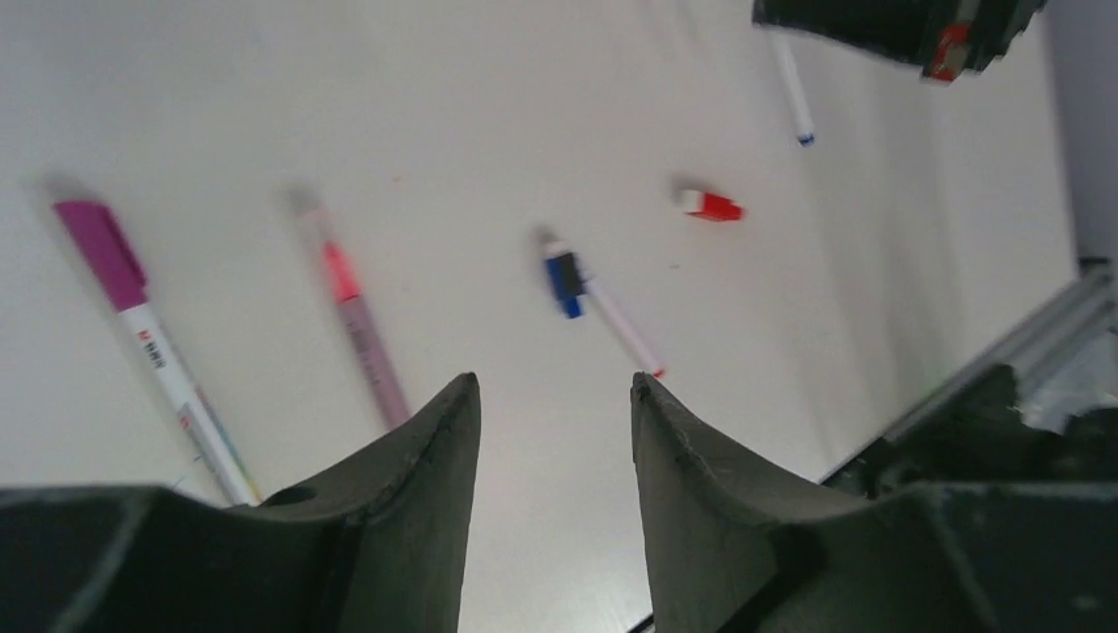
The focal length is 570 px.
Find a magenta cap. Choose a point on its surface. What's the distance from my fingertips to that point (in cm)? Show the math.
Where the fingertips would meet: pixel (556, 386), depth ≈ 14.9 cm
Magenta cap: pixel (87, 218), depth ≈ 20.1 cm
Forward = object depth − fingertip depth = 20.1 − 14.9 = 5.2 cm
Right of the fingertips ≈ -16.8 cm
Down from the fingertips ≈ -5.4 cm
Straight-line distance = √(forward² + right² + down²) = √(5.2² + (-16.8)² + (-5.4)²) = 18.4 cm
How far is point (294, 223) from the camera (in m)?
0.238
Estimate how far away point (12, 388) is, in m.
0.200
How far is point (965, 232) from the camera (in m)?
0.462
